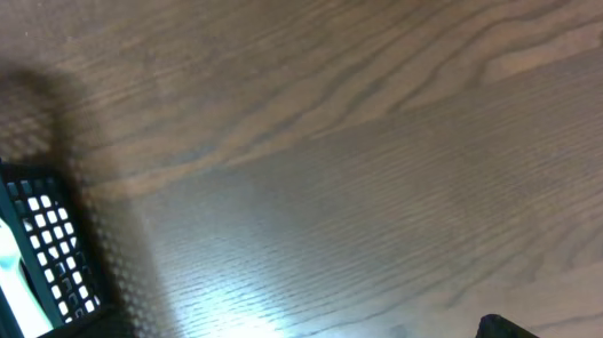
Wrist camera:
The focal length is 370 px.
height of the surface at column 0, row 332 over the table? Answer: Its height is 2 cm.
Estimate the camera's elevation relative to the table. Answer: The camera is at 31 cm.
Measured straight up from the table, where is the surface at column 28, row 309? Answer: Its height is 2 cm.
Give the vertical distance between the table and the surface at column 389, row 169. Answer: Its height is 0 cm.
